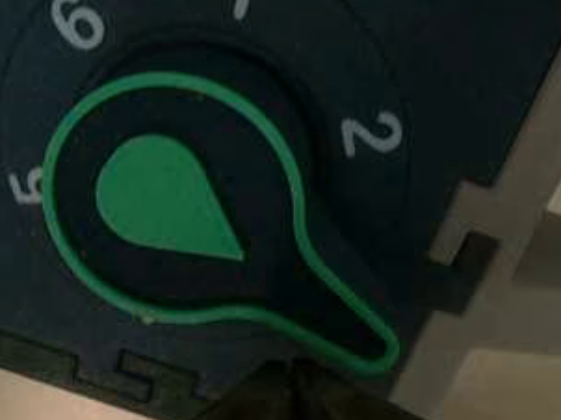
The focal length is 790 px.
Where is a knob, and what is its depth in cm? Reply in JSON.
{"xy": [179, 203], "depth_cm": 12.1}
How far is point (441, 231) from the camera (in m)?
0.140
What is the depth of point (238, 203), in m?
0.122
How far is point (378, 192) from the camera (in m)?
0.138
